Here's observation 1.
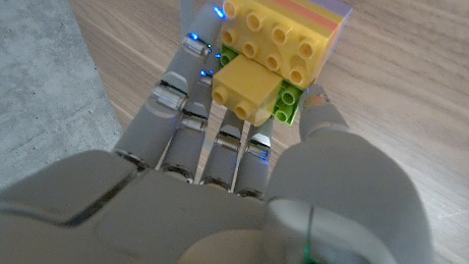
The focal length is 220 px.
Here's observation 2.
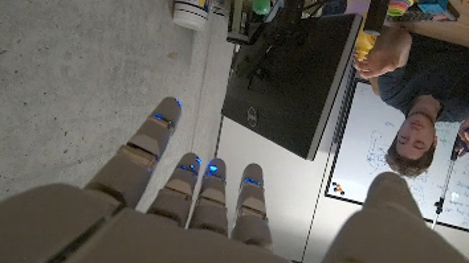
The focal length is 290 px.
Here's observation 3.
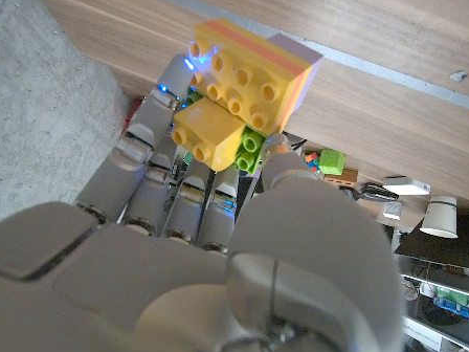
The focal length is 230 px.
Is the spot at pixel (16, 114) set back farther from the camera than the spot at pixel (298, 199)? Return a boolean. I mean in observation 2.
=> false
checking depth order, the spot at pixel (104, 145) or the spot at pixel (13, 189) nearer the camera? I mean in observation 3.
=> Pretty sure it's the spot at pixel (13, 189).
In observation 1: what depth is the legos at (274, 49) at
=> The depth is 120 mm.
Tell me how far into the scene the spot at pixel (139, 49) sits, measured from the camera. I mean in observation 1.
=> 306 mm or so.
